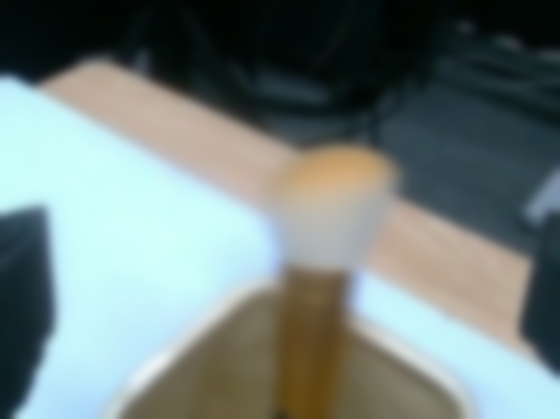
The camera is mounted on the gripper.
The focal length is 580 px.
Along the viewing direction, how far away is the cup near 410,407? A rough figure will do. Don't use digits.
eighteen centimetres

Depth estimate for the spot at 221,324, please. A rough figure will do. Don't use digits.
seventeen centimetres

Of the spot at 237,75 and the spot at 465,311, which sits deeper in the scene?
the spot at 237,75

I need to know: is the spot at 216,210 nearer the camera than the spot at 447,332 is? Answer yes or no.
no

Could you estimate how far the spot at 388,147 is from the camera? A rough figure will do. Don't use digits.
one hundred fifty-six centimetres

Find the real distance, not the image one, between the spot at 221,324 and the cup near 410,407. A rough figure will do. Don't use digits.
six centimetres

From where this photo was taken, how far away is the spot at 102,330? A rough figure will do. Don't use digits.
twenty-nine centimetres

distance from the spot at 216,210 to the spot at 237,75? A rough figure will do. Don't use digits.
one hundred twenty-seven centimetres

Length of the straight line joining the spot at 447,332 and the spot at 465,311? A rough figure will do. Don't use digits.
four centimetres

